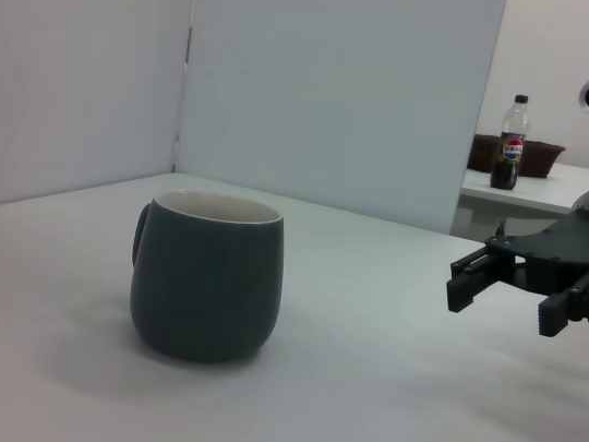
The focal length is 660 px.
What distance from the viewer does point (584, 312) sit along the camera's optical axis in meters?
0.357

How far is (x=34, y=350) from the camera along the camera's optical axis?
37.1cm

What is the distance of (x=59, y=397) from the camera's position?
32.9cm

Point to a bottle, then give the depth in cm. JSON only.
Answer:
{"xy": [513, 144], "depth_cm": 169.6}

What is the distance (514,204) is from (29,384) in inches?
58.43

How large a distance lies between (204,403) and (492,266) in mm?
186

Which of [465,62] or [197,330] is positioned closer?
[197,330]

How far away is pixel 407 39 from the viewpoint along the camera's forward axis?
32.82 inches

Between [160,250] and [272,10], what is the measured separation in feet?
1.911

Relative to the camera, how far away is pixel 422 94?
84.0 cm

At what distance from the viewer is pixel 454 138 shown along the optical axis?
2.747 feet

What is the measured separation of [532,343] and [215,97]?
1.865ft

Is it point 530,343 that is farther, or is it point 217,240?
point 530,343

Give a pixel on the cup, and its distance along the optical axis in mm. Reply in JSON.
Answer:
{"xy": [206, 277], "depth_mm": 375}

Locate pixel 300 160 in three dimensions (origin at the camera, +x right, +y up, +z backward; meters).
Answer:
(0.008, 0.082, -0.903)

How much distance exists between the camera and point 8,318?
0.406 meters

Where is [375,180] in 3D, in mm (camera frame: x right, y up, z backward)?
(106, 53, -876)

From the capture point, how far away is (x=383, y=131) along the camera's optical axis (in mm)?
863
